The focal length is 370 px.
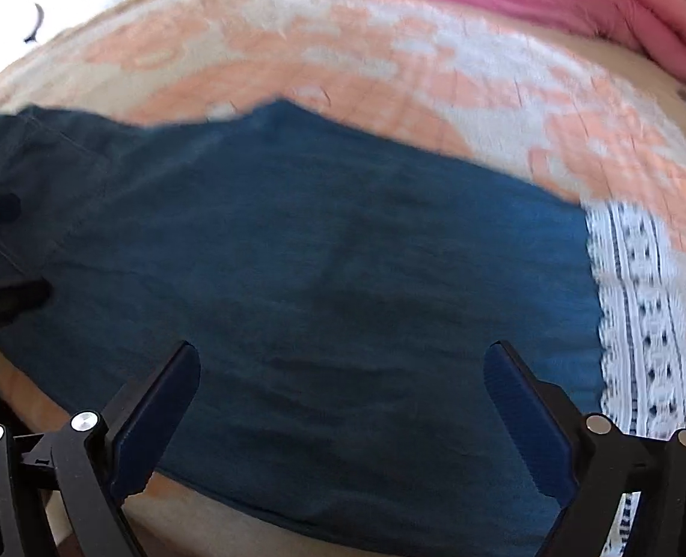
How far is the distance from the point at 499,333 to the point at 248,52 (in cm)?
36.8

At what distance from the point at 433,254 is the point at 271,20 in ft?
1.413

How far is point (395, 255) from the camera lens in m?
0.179

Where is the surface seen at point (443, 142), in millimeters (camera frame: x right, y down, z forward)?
(76, -101, 258)

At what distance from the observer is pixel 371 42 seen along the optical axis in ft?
1.210

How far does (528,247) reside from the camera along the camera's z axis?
0.610 ft

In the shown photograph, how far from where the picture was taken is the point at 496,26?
1.616 ft

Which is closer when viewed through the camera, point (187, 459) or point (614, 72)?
point (187, 459)

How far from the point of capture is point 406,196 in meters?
0.202

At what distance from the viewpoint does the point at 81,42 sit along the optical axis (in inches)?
15.07

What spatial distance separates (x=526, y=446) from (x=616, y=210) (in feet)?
0.679

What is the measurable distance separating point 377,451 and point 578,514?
3.61 inches

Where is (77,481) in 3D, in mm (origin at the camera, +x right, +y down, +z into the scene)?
(-47, 38, 46)

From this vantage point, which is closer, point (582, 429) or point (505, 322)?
point (582, 429)

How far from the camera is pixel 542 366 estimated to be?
5.79 inches

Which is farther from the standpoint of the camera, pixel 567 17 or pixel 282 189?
pixel 567 17

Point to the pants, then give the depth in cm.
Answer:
(315,285), 16.7 cm

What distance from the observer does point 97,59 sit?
1.105ft
